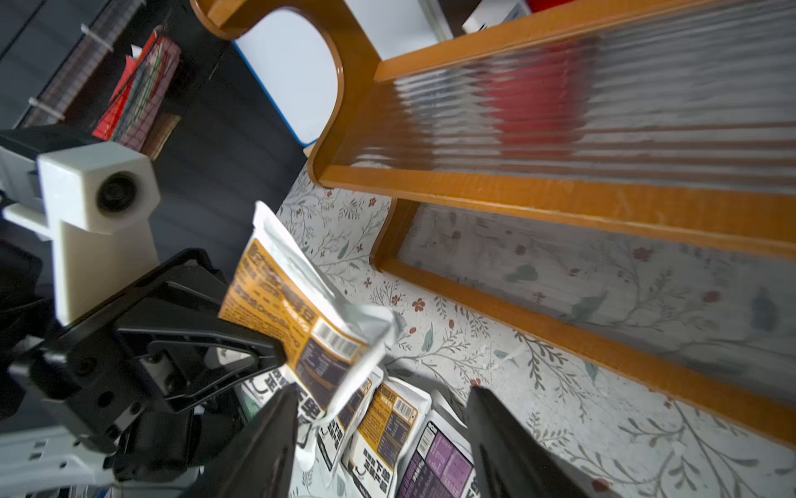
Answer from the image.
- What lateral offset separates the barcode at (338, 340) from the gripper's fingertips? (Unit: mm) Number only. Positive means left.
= 21
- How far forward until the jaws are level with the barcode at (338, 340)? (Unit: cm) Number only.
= 2.5
